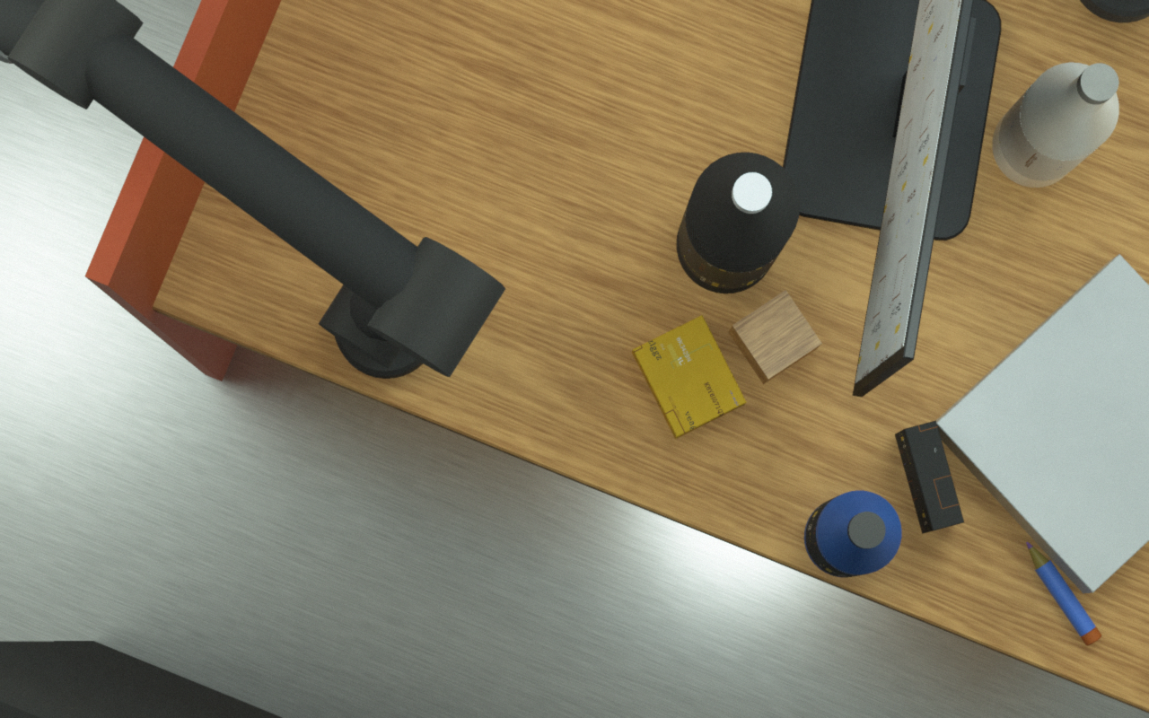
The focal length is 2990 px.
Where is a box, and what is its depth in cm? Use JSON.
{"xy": [929, 477], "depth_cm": 254.3}
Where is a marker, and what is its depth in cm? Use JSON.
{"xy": [1065, 597], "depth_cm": 258.9}
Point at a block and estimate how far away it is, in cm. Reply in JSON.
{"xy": [775, 337], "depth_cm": 256.6}
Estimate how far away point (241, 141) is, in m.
2.127
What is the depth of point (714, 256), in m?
2.420
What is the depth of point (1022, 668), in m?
3.238
